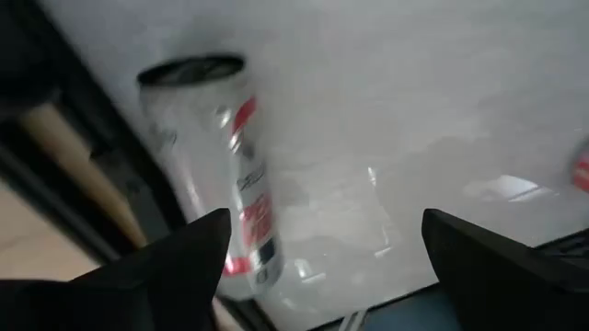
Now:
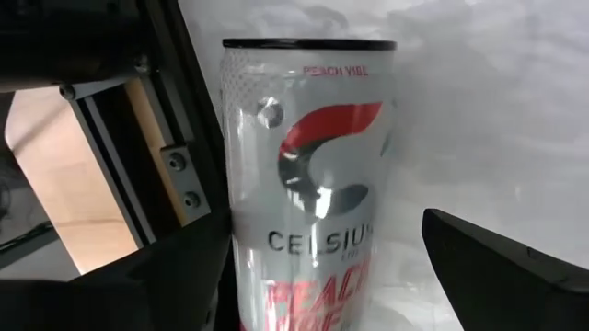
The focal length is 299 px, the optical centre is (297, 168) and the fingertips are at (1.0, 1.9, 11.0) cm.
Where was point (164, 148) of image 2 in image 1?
[94, 156]
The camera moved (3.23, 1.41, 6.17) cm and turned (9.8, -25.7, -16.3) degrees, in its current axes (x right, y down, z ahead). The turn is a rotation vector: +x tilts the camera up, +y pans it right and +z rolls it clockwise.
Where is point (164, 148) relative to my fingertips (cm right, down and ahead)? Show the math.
Match in image 1: (94, 156)
Lens distortion: small
Without the rotation = (94, 156) rotated by (-9.8, 25.7, 16.3) degrees = (254, 175)
Disparity in x = 254 - 164 = 90 px
Pixels from centre = 254 - 297 = -43 px
Depth = (focal length * move right - pixels from centre * move ahead) / disparity = (299 * 3.23 - (-43) * 6.17) / 90 = (965.77 - (-265.31)) / 90 = 1231.08 / 90 = 13.7 cm
Right of the camera = (x - centre x) * depth / focal length = (164 - 297) * 13.7 / 299 = -6.1 cm
Down from the camera = (y - centre y) * depth / focal length = (148 - 168) * 13.7 / 299 = -0.9 cm
From the fingertips = (right, down, depth) - fingertips = (-6.1, -0.9, 13.7) - (1.0, 1.9, 11.0) = (-7.1, -2.8, 2.7) cm
Between the fingers? no
